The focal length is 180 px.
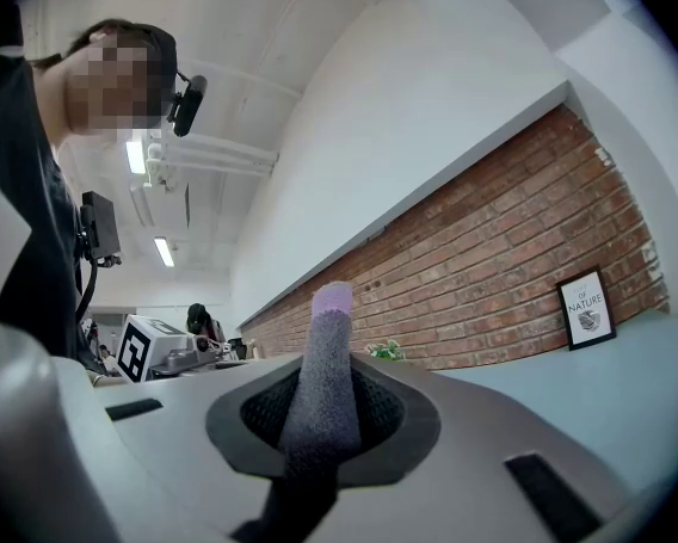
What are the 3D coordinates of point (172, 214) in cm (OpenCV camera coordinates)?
(-234.3, -79.7, 189.4)

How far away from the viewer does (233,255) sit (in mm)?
3806

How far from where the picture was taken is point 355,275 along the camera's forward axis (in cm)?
104.7

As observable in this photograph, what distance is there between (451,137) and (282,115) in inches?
72.91

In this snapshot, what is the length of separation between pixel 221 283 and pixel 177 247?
1.363 m

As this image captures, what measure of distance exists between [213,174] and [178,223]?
3.253 feet

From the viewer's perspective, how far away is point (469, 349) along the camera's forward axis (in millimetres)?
571

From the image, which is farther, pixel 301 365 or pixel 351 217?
pixel 351 217

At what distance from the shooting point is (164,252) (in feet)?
8.563

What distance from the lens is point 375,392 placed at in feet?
0.228

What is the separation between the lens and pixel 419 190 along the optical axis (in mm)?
605

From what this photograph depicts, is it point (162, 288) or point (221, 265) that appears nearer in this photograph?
point (162, 288)

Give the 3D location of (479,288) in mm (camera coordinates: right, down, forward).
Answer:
(499, 62, 558)

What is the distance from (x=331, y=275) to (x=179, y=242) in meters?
3.552

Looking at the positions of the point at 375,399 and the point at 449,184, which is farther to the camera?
the point at 449,184

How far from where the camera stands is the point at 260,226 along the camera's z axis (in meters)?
2.075

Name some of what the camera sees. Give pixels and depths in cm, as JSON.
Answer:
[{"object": "cloth", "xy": [324, 359], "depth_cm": 8.1}]

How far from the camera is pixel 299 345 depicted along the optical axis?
1.620m
